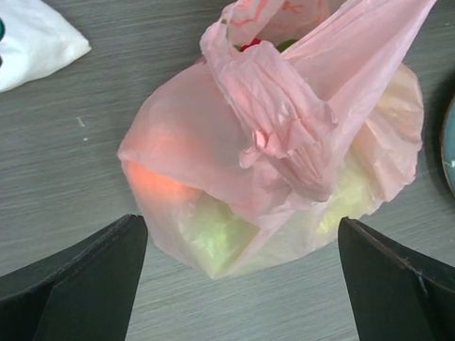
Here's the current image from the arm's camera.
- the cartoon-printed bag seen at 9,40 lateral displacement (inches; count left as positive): 7.9
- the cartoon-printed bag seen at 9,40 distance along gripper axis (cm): 21.0
